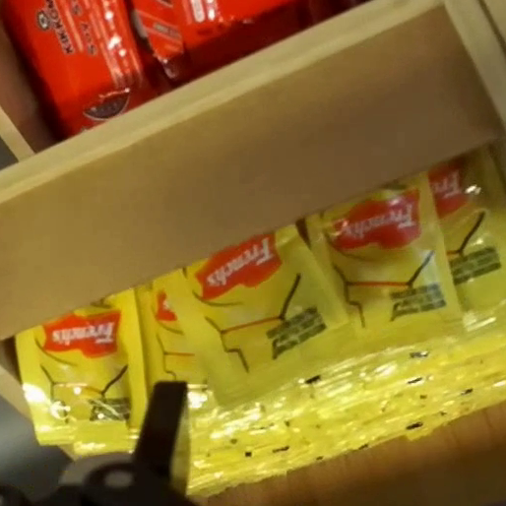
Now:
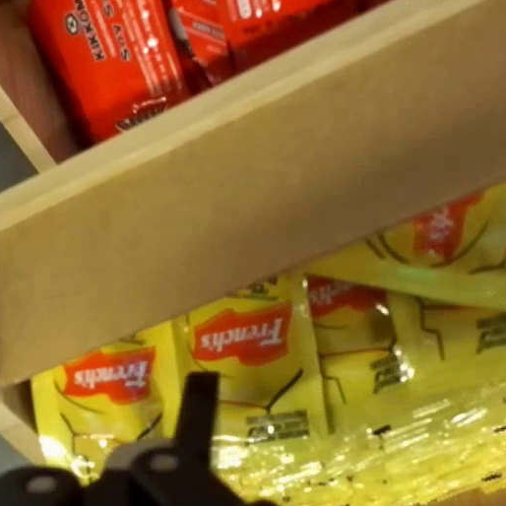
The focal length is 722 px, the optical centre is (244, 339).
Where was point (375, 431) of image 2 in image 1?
[307, 381]
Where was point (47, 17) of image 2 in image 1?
[20, 13]
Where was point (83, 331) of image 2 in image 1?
[59, 296]
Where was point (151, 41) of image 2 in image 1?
[115, 39]
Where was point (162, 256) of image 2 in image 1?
[126, 234]
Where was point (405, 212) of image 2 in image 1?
[325, 203]
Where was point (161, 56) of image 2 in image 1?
[125, 52]
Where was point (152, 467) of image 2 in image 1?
on the gripper
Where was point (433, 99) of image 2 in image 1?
[349, 109]
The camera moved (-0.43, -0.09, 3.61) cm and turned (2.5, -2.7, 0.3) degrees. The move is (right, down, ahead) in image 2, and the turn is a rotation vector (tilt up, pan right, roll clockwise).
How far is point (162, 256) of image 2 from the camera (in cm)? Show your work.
Same point in image 1: (126, 234)
Lens distortion: small
Without the rotation = (126, 234) rotated by (-2.5, 2.7, -0.3) degrees = (161, 267)
Shift in y = 267 - 256 = 11 px
Pixels from centre = 267 - 339 = -72 px
Depth = (focal length × move down - pixels from centre × move ahead) / shift = (722 × (-0.09) - (-72) × 3.61) / 11 = (-64.98 - (-259.92)) / 11 = 194.94 / 11 = 17.7 cm
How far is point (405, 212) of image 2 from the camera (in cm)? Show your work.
Same point in image 1: (325, 203)
Lens distortion: small
Without the rotation = (325, 203) rotated by (-2.5, 2.7, -0.3) degrees = (358, 234)
Shift in x = 358 - 405 = -47 px
Pixels from centre = 358 - 244 = 114 px
Depth = (focal length × move right - pixels from centre × move ahead) / shift = (722 × (-0.43) - 114 × 3.61) / (-47) = (-310.46 - 411.54) / (-47) = -722 / (-47) = 15.4 cm
